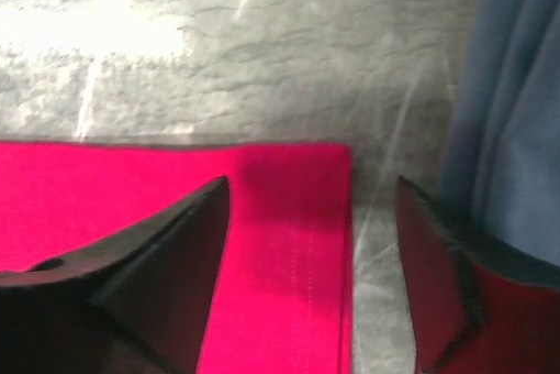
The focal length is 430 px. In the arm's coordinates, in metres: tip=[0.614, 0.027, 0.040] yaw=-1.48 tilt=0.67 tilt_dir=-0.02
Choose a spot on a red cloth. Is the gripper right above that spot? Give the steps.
Red cloth: at (43, 200)
Spot straight below the gripper: (308, 172)
Offset right in the image: about -0.100 m
Offset up in the image: about -0.008 m
Image right, in the arm's axes = (cos(yaw), sin(yaw)) = (cos(-1.48), sin(-1.48)) = (0.091, -0.996)
Image up, in the arm's axes = (-sin(yaw), cos(yaw)) = (0.996, 0.091)
Move = offset right * image right + offset up * image up = -0.100 * (0.091, -0.996) + (-0.008) * (0.996, 0.091) = (-0.017, 0.099) m
New position = tip + move = (0.614, 0.027) + (-0.017, 0.099) = (0.597, 0.126) m
Distance to move = sqrt((-0.017)^2 + 0.099^2) = 0.100 m
Lined up (within 0.02 m)? 0.100 >= 0.02, so no
